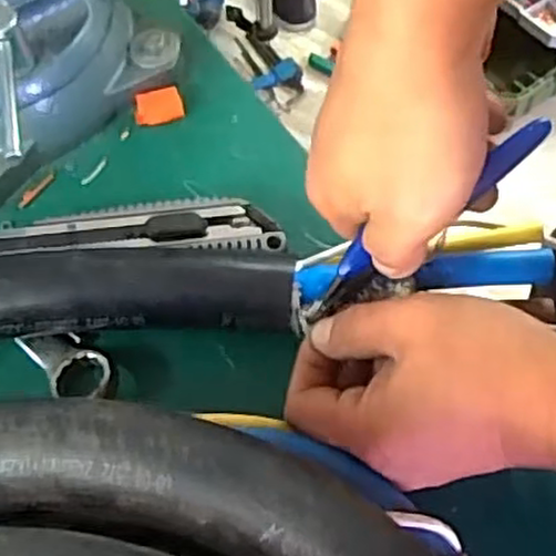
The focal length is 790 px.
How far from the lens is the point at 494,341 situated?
0.977 feet

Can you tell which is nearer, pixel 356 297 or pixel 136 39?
pixel 356 297

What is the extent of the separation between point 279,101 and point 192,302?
4.143 ft

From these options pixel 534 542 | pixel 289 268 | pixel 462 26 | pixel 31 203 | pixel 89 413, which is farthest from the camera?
pixel 31 203

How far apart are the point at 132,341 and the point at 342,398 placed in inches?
4.82

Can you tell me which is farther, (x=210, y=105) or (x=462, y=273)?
(x=210, y=105)

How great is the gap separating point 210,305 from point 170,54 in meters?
0.172

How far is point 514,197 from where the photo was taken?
144.6 centimetres

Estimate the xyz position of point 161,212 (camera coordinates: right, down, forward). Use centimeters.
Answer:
(-6.1, -3.4, 41.2)

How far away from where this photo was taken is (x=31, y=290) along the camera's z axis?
1.199ft

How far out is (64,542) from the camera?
0.845 feet

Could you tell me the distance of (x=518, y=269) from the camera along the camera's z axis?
1.217 feet

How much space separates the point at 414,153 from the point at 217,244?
0.165 meters

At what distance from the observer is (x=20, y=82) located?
424mm

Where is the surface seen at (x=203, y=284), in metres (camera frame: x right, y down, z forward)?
(-0.035, 0.003, 0.372)

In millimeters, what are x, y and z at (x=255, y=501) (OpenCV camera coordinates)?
(-7, 70, 253)

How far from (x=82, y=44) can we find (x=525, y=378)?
0.299m

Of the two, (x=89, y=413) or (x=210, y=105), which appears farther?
(x=210, y=105)

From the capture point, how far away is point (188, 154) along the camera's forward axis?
450 millimetres

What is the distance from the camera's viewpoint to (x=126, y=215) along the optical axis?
16.30 inches

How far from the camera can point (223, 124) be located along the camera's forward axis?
0.457 meters

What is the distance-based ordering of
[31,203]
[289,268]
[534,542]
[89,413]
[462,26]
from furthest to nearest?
1. [31,203]
2. [289,268]
3. [534,542]
4. [89,413]
5. [462,26]

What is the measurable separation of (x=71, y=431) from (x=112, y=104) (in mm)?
240
